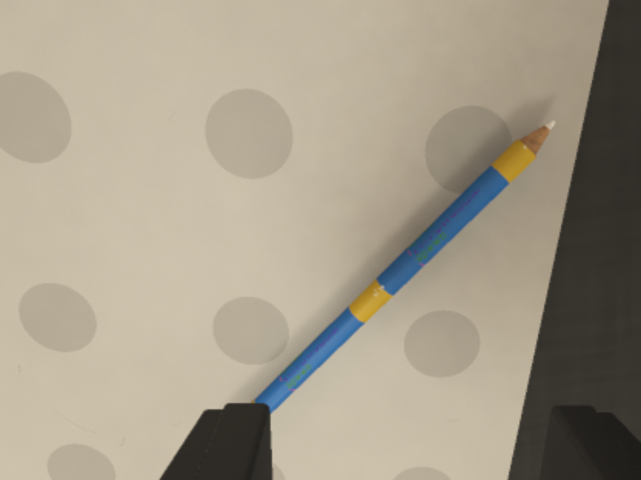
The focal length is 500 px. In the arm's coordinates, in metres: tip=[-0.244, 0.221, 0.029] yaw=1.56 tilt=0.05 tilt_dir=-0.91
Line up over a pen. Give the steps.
Pen: pixel (406, 265)
Going straight down, the gripper lands at: (391, 292)
Error right in the image ≈ 0.004 m
Error up in the image ≈ 0.011 m
Image right, in the arm's axes = (cos(yaw), sin(yaw)) = (cos(1.56), sin(1.56)) = (0.011, 1.000)
Image up, in the arm's axes = (-sin(yaw), cos(yaw)) = (-1.000, 0.011)
Move = error right * image right + error up * image up = 0.004 * (0.011, 1.000) + 0.011 * (-1.000, 0.011) = (-0.011, 0.004) m
Goal = tip + move = (-0.244, 0.221) + (-0.011, 0.004) = (-0.255, 0.225) m
Length of the move = sqrt((-0.011)^2 + 0.004^2) = 0.012 m
Lined up before moving (within 0.02 m)? 0.012 < 0.02, so yes
